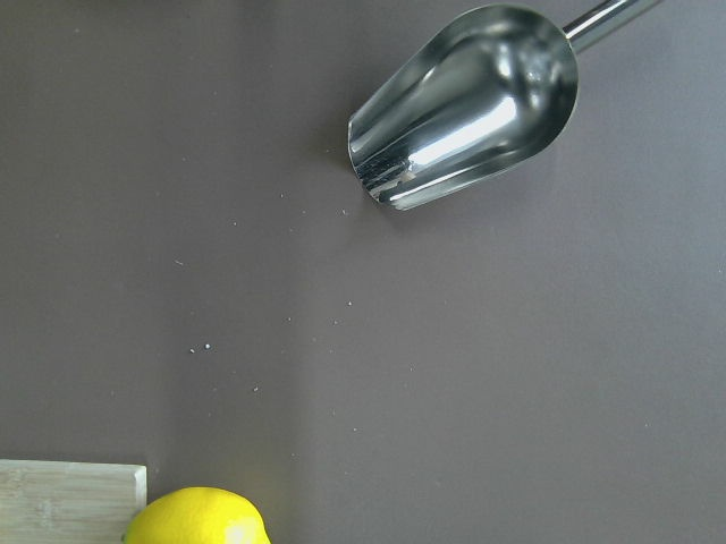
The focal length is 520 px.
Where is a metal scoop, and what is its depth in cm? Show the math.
Position in the image: (466, 107)
Opposite edges: (447, 25), (553, 140)
Span in the image = sqrt((553 - 447)**2 + (140 - 25)**2) = 156 px
Real span ~ 9.5 cm
Depth = focal length * real span / span in the image = 520 * 9.5 / 156 = 31.7 cm
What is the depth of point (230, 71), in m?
0.360
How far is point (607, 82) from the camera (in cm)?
35.7
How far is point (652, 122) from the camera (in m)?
0.357
